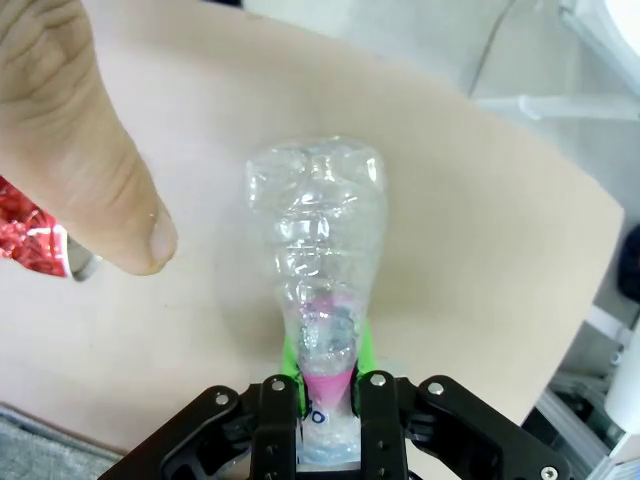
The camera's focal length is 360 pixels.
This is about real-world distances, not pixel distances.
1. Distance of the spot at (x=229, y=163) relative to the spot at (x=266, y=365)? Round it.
11 cm
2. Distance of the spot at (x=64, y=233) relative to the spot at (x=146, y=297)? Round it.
7 cm
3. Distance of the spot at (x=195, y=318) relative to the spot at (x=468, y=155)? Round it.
16 cm
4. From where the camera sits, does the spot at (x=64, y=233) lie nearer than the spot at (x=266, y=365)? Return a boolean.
true
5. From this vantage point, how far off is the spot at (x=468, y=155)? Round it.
17 cm
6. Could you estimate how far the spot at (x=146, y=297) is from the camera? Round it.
17 cm
